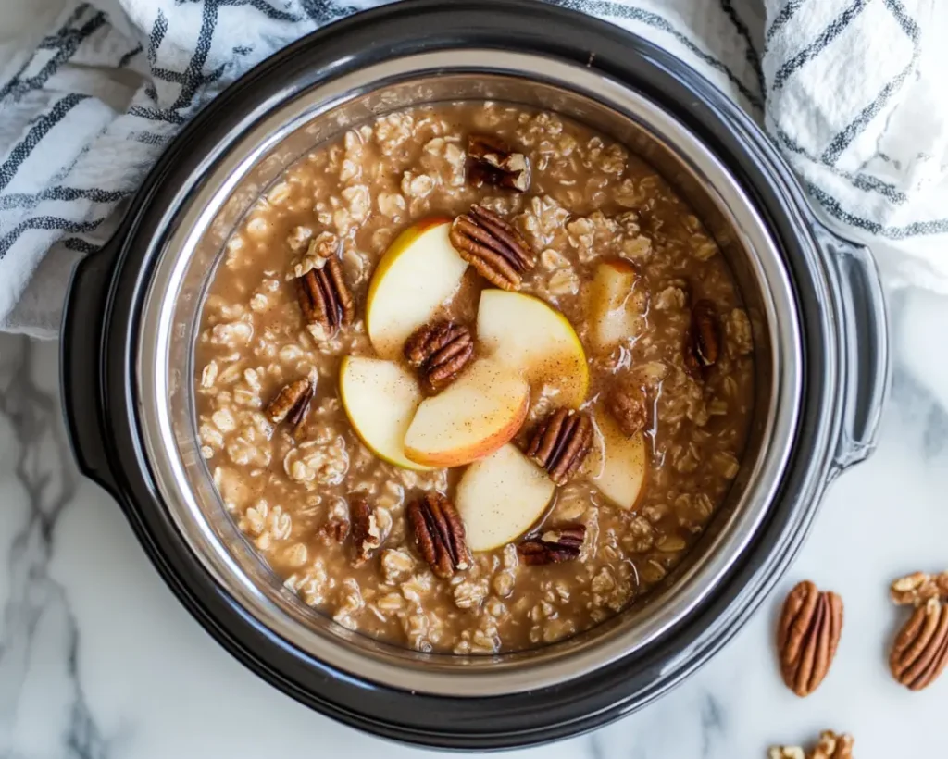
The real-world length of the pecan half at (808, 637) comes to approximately 3.6 centimeters.
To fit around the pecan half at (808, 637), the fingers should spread 2.0 centimeters.
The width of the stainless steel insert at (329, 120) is 19.2 centimeters.
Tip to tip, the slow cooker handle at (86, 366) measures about 6.4 centimeters.
